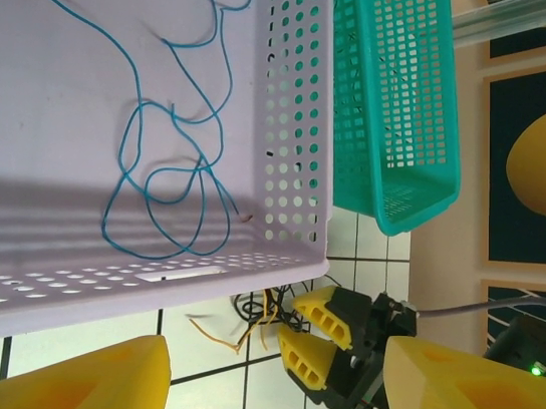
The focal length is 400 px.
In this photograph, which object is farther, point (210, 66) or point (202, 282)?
point (210, 66)

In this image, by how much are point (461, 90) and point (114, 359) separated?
77.5 cm

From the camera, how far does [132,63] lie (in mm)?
276

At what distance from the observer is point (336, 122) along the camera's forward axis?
37.3 centimetres

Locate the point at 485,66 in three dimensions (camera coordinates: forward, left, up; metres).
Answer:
(0.696, -0.373, 0.242)

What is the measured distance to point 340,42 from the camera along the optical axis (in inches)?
13.76

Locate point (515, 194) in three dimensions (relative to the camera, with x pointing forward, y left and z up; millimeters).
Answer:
(643, -394, 15)

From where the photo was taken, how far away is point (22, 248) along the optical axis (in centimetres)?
22.1

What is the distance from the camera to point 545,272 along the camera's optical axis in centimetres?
60.3

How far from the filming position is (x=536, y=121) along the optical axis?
2.092 feet

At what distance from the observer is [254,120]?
1.211ft

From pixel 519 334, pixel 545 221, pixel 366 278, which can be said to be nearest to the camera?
pixel 519 334

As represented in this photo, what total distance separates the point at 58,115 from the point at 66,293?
0.118m

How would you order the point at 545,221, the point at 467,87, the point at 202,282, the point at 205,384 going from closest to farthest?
the point at 202,282
the point at 205,384
the point at 545,221
the point at 467,87

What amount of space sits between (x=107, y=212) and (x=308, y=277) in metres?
0.149

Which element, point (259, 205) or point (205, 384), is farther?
point (259, 205)

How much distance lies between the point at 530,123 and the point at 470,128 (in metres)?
0.090

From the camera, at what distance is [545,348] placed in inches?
10.44

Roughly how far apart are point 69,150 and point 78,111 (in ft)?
0.084

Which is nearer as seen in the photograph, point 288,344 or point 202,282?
point 202,282

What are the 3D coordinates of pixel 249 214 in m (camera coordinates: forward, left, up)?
(0.364, 0.022, -0.009)

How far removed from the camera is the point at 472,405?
0.204 ft

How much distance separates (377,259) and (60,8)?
483 millimetres
